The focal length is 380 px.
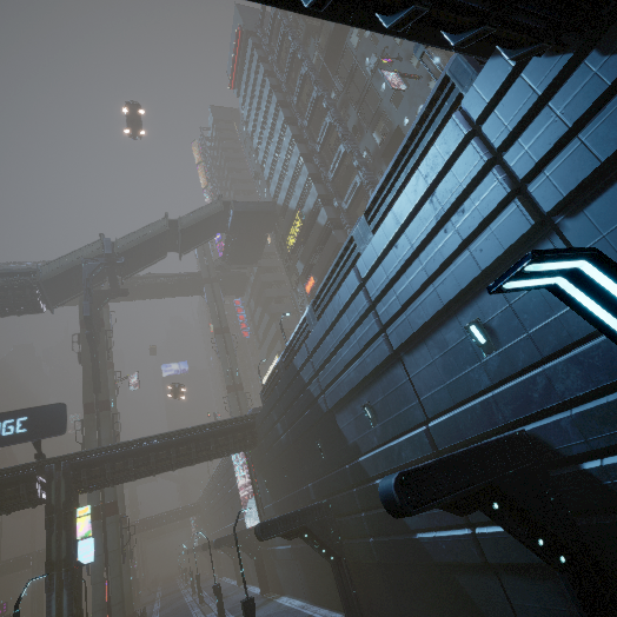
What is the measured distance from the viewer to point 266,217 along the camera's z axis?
1880 inches

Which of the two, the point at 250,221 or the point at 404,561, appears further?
the point at 250,221

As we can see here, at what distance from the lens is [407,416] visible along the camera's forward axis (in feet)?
39.5

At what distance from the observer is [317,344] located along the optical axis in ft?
56.7

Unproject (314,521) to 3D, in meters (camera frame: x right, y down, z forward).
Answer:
(0.30, 9.68, 16.92)

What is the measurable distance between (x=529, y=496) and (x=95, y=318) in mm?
40976

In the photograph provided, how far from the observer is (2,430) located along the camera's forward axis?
2154 cm

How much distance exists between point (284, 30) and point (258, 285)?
34453 mm

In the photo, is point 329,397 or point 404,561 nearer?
point 404,561

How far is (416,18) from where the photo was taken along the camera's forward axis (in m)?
5.48

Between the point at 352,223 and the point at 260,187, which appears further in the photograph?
the point at 260,187

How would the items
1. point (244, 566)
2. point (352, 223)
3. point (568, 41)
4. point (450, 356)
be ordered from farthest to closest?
1. point (244, 566)
2. point (352, 223)
3. point (450, 356)
4. point (568, 41)

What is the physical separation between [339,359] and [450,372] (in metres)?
5.81

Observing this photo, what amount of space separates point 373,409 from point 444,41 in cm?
1097

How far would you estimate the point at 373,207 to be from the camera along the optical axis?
13209mm

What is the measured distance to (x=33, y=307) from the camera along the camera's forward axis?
34.6 meters

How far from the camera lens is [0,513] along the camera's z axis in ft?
74.8

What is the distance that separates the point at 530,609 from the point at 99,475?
24.4m

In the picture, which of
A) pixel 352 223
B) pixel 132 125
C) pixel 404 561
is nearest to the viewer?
pixel 404 561

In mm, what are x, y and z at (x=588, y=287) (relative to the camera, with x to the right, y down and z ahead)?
(1634, -119, 2199)

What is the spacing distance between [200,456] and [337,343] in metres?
17.0

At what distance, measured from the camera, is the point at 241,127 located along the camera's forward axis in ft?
200

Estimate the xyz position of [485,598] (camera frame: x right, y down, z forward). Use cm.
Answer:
(470, 770, 980)
